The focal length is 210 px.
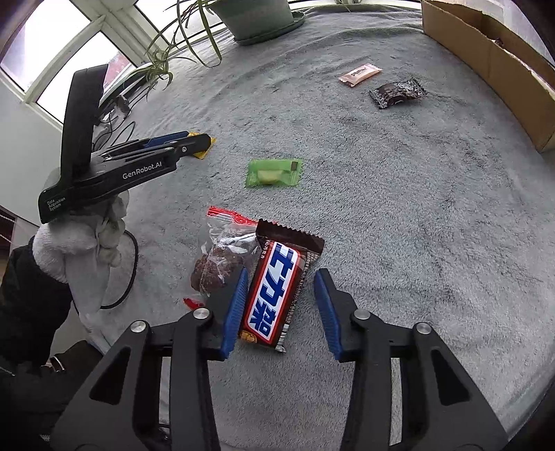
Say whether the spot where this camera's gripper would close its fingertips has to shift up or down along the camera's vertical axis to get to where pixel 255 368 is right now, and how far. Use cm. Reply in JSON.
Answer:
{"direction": "down", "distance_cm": 6.0}

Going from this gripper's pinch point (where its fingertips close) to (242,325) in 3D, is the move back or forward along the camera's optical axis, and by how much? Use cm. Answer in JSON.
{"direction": "back", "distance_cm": 2.8}

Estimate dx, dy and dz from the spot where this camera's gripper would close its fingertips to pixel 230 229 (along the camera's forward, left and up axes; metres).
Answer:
(0.007, 0.032, 0.030)

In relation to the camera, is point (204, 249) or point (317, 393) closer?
point (317, 393)

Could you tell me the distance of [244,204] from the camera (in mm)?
161

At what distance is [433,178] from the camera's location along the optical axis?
115mm

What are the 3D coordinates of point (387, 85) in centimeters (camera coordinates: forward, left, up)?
(14.4, -9.6, 11.8)

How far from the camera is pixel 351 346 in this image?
6.1 centimetres

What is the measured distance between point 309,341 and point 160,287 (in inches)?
5.37

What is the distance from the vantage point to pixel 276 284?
0.109 meters

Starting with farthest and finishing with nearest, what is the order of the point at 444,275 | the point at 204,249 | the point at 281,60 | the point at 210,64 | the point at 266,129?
the point at 210,64 → the point at 281,60 → the point at 266,129 → the point at 204,249 → the point at 444,275

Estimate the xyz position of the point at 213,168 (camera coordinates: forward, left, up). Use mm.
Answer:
(190, 61, 48)

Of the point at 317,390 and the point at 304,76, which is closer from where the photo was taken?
the point at 317,390

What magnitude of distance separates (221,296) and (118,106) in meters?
0.604

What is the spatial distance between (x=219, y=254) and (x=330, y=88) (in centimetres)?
18.0

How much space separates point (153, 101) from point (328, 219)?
0.465 meters

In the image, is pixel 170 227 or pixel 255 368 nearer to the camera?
pixel 255 368

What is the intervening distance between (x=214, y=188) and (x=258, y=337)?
0.128 m

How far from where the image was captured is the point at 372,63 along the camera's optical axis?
17.2 centimetres

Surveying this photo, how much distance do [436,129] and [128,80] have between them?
23.61 inches

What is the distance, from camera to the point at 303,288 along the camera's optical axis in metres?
0.123

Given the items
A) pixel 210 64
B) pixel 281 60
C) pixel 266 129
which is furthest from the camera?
pixel 210 64

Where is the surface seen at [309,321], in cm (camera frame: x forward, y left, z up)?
(11.4, -1.8, -6.0)

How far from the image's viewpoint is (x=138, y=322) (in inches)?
2.45

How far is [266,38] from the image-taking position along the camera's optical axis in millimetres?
271

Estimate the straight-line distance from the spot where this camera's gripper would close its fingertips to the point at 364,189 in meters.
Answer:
0.078

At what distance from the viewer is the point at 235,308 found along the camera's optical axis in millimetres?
83
